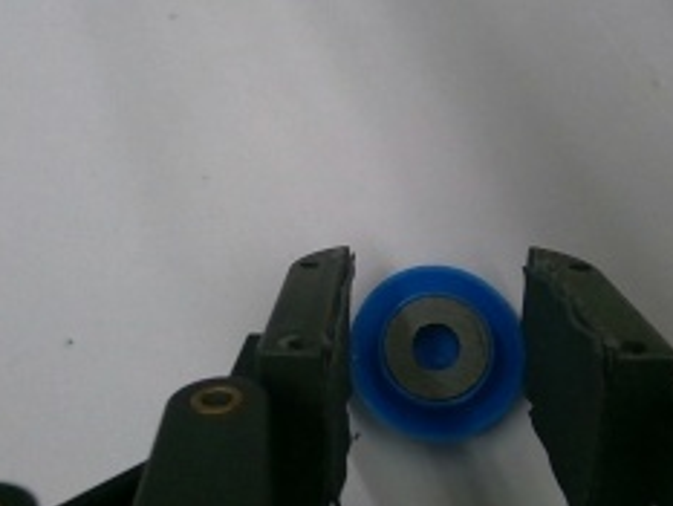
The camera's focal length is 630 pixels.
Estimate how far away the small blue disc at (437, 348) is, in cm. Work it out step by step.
Actual size ≈ 3.0 cm
Opposite edges: (437, 267), (437, 440)
Size in the image = 440 - 267 = 173 px
Depth = focal length · actual size / size in the image = 630 · 3.0 / 173 = 10.9 cm
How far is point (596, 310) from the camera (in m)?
0.076
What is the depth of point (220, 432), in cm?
6.1
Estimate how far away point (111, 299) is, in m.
0.116
